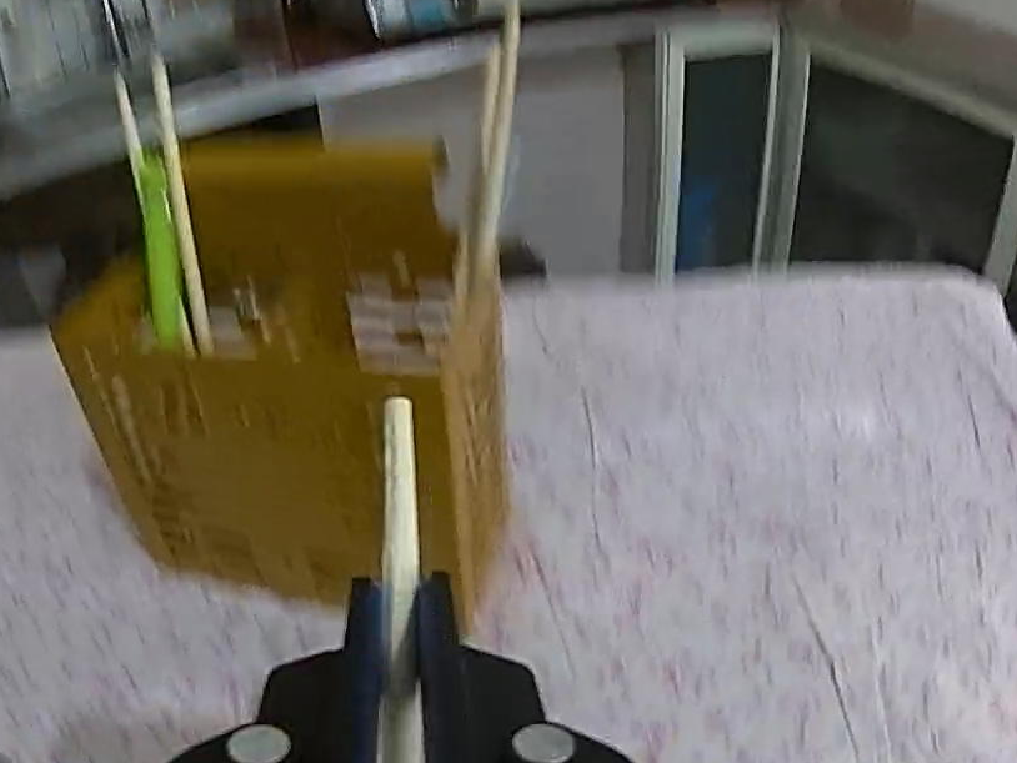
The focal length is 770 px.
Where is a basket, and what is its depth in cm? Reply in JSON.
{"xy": [243, 457], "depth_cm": 27.0}
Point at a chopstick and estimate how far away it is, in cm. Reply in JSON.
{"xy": [174, 170], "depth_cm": 29.0}
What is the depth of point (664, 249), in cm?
138.8
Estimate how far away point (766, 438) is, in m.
0.35
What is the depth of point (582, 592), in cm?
30.1
